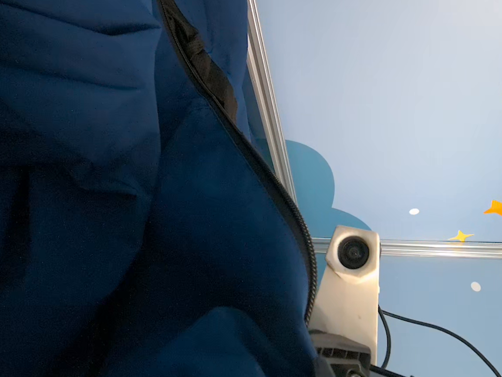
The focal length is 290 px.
Moving straight along its axis, the tool tip reaches the level of the blue cloth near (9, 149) after 0.07 meters.
For a straight-on approach to the blue cloth, shift the end effector 0.12 meters left and 0.05 meters up.
